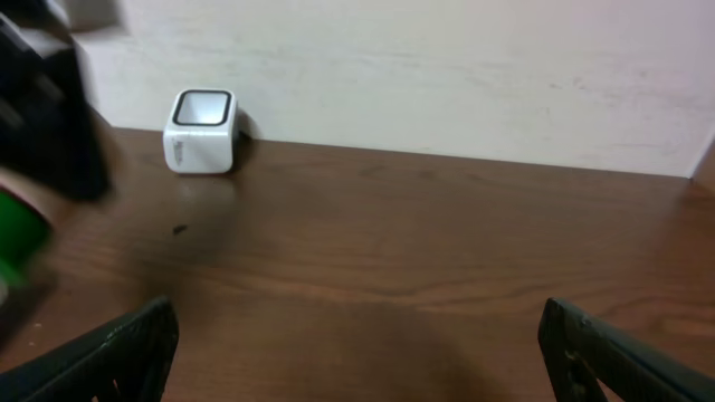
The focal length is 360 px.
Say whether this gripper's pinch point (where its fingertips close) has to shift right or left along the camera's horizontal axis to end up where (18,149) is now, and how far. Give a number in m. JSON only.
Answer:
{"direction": "left", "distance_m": 0.147}

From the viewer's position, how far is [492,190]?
1.702 feet

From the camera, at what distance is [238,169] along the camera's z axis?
52.4 cm

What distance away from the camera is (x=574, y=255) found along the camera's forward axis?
0.402m

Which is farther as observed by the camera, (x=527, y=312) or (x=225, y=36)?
(x=225, y=36)

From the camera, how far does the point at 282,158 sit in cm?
56.3

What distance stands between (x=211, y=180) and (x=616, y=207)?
1.837ft

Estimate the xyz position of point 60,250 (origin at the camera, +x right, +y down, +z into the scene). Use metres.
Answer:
(-0.287, 0.050, 0.352)

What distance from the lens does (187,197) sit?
450 millimetres

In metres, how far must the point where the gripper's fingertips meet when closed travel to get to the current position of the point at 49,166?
0.170

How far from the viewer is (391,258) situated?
37.7cm

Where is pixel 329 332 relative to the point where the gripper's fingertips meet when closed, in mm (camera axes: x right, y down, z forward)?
(-20, 73, 198)

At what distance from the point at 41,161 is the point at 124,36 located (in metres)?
0.494

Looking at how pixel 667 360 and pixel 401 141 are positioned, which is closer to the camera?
pixel 667 360

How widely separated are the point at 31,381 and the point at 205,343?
23.6 centimetres

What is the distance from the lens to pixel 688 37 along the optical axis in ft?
1.636

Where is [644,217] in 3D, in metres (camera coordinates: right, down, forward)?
(0.393, 0.024, 0.486)

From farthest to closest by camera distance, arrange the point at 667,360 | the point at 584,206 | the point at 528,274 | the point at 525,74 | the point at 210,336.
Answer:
the point at 525,74
the point at 584,206
the point at 528,274
the point at 210,336
the point at 667,360

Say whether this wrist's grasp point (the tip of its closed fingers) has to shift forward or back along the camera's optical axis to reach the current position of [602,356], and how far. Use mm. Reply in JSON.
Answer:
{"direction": "back", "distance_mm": 28}

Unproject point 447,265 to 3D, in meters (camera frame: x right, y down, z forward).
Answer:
(0.096, 0.068, 0.374)

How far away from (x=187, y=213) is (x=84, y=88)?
0.263 meters

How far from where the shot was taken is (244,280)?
1.102 feet

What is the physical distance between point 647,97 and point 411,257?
46.7cm

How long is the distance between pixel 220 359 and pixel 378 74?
17.44 inches

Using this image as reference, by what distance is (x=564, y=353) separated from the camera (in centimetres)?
8.0

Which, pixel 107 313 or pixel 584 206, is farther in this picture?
pixel 584 206

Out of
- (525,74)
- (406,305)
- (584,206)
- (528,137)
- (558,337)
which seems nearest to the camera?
(558,337)
